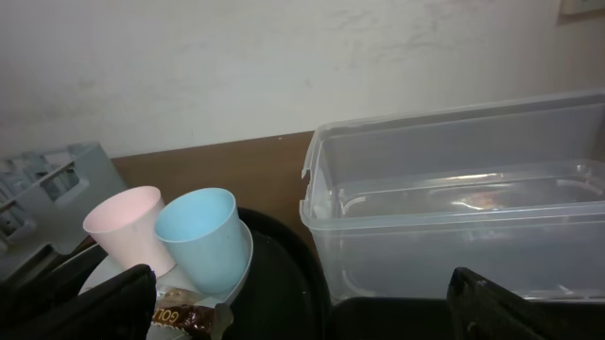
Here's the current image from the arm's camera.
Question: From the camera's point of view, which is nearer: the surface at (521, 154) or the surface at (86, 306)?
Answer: The surface at (86, 306).

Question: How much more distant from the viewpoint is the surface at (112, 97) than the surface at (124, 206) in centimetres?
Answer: 30.9 cm.

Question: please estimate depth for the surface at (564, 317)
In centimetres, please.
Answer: 22.1 cm.

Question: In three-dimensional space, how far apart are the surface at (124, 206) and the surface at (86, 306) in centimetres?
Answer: 30.6 cm.

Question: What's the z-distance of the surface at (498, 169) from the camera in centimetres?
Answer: 37.0 cm.

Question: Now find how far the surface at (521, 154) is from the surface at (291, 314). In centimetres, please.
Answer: 31.6 cm.

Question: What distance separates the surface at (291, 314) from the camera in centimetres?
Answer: 26.9 cm.

